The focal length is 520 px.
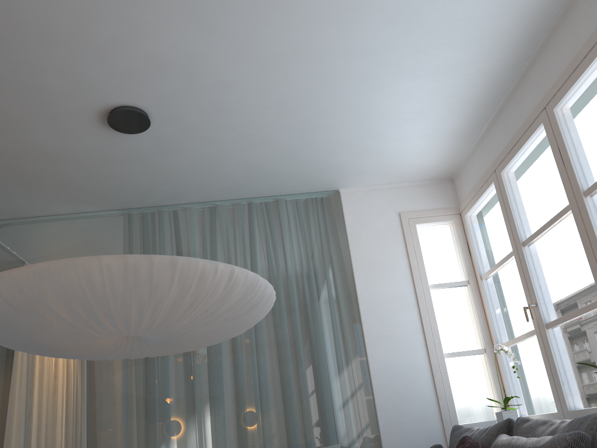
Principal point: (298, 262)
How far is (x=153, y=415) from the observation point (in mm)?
3539

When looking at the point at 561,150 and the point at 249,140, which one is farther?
the point at 249,140

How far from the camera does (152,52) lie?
2.55m

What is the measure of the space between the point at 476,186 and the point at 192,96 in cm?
215

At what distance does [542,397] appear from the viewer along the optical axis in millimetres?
25786

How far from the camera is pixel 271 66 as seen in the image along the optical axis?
9.00 ft

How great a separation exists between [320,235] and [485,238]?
34.4 metres

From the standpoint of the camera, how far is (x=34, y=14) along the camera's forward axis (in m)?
2.26

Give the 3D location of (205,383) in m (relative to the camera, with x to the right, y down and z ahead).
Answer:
(-0.65, 0.85, 3.63)

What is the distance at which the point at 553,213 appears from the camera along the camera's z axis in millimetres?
25729

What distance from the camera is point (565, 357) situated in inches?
1281

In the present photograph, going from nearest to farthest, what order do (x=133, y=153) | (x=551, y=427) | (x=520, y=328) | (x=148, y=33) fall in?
(x=551, y=427) < (x=148, y=33) < (x=133, y=153) < (x=520, y=328)

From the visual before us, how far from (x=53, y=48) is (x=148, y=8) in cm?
53

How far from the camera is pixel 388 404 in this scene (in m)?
3.64

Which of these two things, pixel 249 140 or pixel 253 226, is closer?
pixel 249 140

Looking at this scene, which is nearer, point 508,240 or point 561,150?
point 561,150

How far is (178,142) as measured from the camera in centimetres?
329

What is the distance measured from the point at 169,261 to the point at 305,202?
7.39ft

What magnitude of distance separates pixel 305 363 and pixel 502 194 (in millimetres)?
1782

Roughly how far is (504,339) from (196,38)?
118 feet

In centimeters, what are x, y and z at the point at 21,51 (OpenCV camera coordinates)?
(-131, -100, 244)

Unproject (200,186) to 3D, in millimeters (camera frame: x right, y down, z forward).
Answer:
(-733, -569, 3872)

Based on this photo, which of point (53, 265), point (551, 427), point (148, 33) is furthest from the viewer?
point (148, 33)
